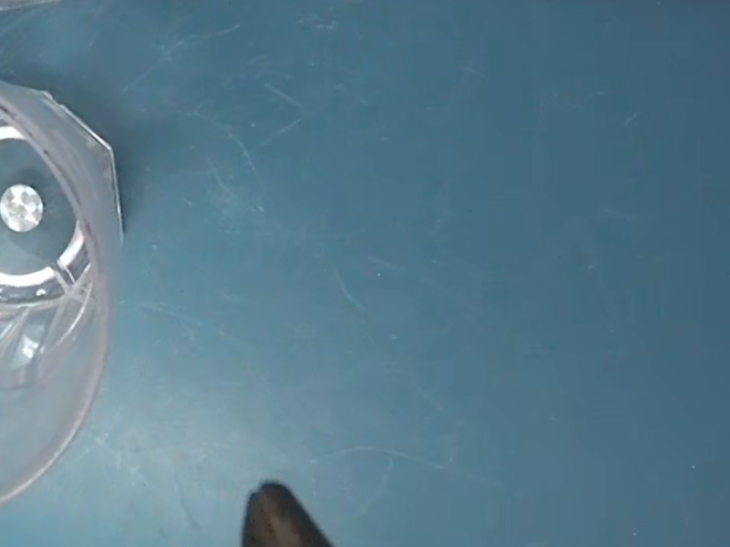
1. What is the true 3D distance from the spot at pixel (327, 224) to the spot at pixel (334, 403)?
around 4.9 centimeters
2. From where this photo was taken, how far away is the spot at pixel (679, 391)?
around 25.1 centimeters
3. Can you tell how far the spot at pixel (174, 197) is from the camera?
around 21.6 centimeters
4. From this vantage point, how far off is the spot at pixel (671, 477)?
around 25.7 centimeters
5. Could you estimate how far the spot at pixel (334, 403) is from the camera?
around 23.9 centimeters
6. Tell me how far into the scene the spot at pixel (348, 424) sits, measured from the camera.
around 24.1 centimeters
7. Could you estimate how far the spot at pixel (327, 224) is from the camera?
around 22.5 centimeters
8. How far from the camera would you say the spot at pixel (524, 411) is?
around 24.7 centimeters
